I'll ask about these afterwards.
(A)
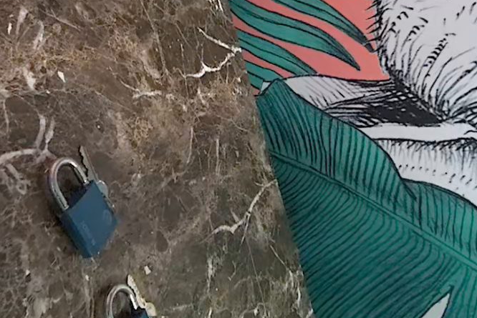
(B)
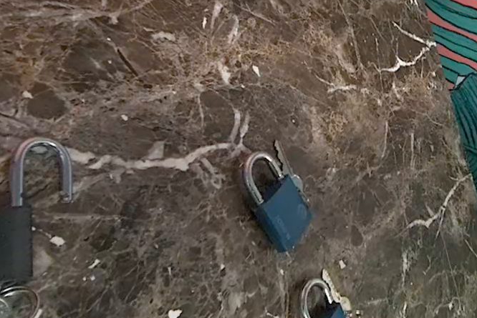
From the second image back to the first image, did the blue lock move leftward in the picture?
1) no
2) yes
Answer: 2
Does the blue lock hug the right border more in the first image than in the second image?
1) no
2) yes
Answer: 1
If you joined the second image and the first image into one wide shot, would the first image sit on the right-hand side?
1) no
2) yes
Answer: 2
